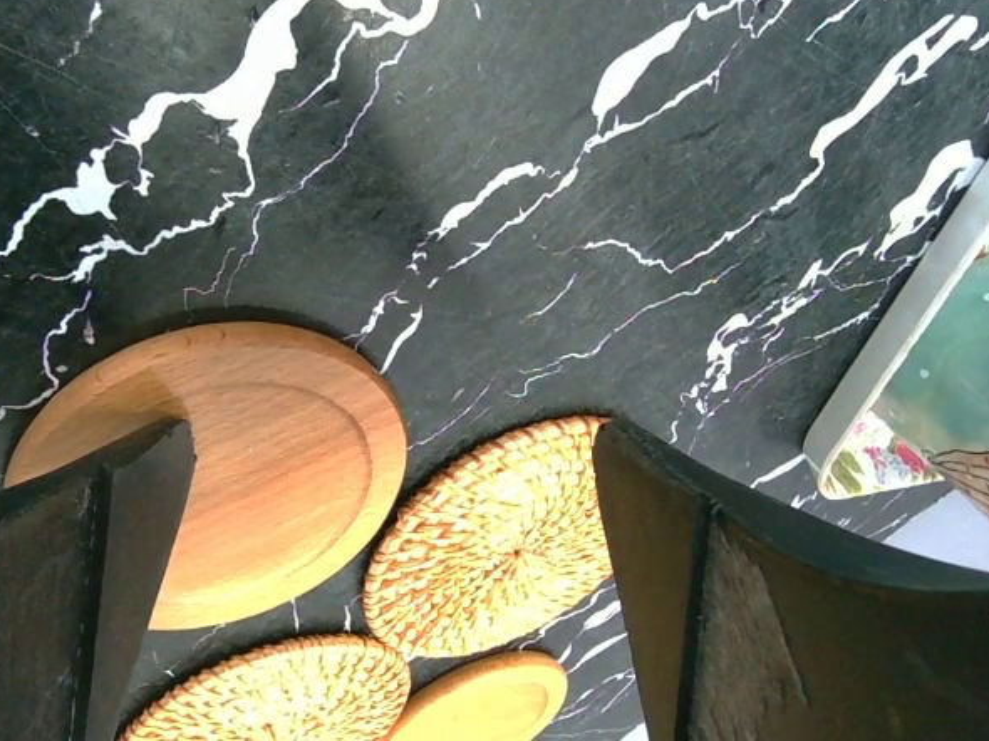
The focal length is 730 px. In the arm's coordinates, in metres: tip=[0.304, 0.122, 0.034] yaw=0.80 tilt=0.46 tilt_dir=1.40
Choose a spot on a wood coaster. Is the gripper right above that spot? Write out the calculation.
Wood coaster: at (284, 398)
Spot straight below the gripper: (360, 383)
Offset right in the image ~ -0.017 m
Offset up in the image ~ 0.000 m
Image right, in the arm's axes = (cos(yaw), sin(yaw)) = (cos(0.80), sin(0.80)) = (0.697, 0.717)
Image up, in the arm's axes = (-sin(yaw), cos(yaw)) = (-0.717, 0.697)
Move = offset right * image right + offset up * image up = -0.017 * (0.697, 0.717) + 0.000 * (-0.717, 0.697) = (-0.012, -0.012) m
Goal = tip + move = (0.304, 0.122) + (-0.012, -0.012) = (0.292, 0.110) m
Length of the move = sqrt((-0.012)**2 + (-0.012)**2) = 0.017 m
Lined up (within 0.02 m)? 0.017 < 0.02, so yes
